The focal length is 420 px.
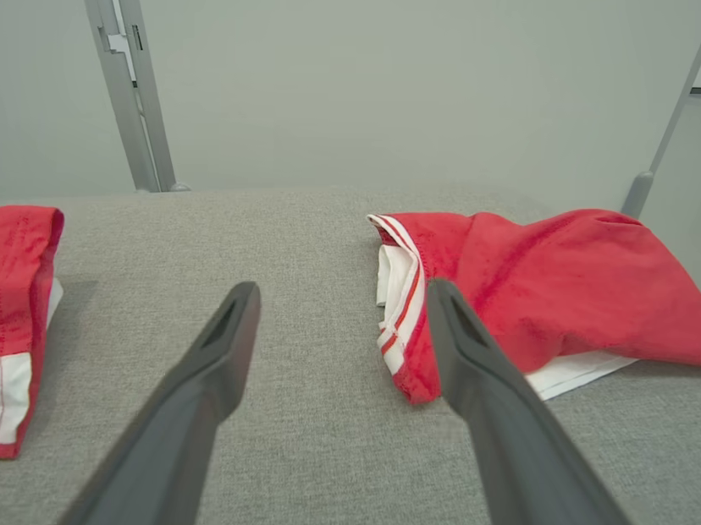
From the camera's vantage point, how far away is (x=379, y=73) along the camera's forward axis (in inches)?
27.63

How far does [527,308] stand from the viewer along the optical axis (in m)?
0.245

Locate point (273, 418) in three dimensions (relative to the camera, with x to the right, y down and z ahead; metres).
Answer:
(-0.038, 0.079, 0.210)

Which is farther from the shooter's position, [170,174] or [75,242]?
[170,174]

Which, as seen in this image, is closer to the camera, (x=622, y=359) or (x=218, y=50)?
(x=622, y=359)

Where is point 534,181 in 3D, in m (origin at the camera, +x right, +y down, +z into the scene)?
(0.368, -0.162, 0.856)

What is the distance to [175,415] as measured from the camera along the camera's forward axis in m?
0.069

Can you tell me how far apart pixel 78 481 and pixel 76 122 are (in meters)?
0.677

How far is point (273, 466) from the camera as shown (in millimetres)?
190

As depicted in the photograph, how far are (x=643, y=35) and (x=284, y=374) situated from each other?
2.815ft

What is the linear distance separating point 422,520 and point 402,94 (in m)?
0.681

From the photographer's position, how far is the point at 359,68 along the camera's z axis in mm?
692

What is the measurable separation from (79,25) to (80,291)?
536 mm

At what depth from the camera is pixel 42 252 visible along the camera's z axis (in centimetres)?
22.8

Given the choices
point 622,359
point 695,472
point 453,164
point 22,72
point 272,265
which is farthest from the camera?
point 453,164

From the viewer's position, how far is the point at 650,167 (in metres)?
0.875

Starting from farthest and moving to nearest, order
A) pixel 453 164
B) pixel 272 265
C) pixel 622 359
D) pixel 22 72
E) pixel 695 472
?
1. pixel 453 164
2. pixel 22 72
3. pixel 272 265
4. pixel 622 359
5. pixel 695 472

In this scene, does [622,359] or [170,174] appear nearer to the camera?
[622,359]

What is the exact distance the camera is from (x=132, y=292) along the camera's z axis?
278 millimetres

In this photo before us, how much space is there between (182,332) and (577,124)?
0.820 metres

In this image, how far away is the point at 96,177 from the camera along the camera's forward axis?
71.8 cm

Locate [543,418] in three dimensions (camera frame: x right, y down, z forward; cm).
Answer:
(3.1, 2.6, 7.0)

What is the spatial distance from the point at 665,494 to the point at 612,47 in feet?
2.554
